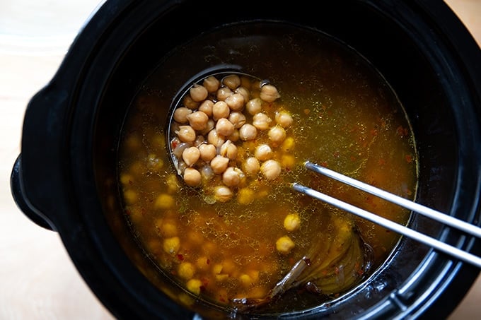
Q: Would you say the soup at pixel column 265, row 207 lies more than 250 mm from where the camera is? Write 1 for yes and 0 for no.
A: 1
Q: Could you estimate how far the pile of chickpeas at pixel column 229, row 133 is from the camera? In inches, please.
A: Approximately 21 in.
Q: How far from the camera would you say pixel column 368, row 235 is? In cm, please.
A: Approximately 54 cm.
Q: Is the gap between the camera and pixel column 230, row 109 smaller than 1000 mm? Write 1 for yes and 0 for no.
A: 1
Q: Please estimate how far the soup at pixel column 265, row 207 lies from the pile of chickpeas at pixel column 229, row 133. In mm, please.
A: Approximately 59 mm.
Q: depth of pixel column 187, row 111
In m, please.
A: Approximately 0.55 m.
